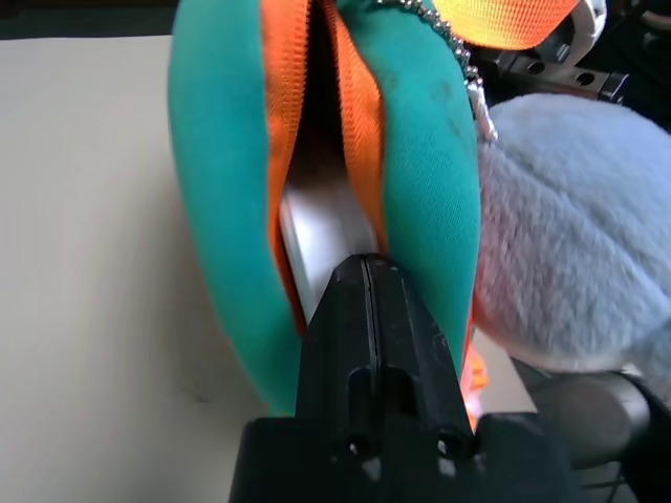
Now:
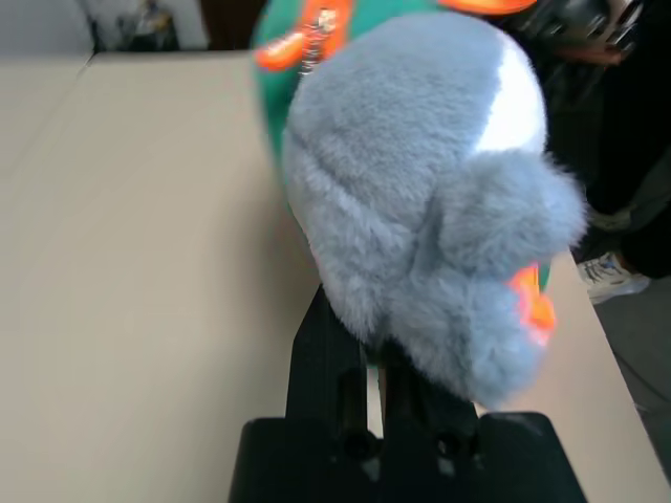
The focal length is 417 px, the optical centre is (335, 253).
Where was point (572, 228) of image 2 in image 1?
moved
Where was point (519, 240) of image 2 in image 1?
moved
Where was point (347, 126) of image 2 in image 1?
moved
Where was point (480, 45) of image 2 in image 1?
moved
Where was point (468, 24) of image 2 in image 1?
moved
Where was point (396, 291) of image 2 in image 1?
moved
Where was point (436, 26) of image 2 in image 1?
moved
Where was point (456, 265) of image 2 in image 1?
moved
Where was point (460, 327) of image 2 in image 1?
moved
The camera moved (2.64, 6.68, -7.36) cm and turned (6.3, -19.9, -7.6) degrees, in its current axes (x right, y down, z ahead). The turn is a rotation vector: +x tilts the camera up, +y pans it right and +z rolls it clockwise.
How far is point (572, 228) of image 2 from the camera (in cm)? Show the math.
In image 1: it moved, so can't triangulate
Depth by eye: about 6.5 cm
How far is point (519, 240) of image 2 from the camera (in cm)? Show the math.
In image 1: it moved, so can't triangulate
Depth by eye: about 6.8 cm
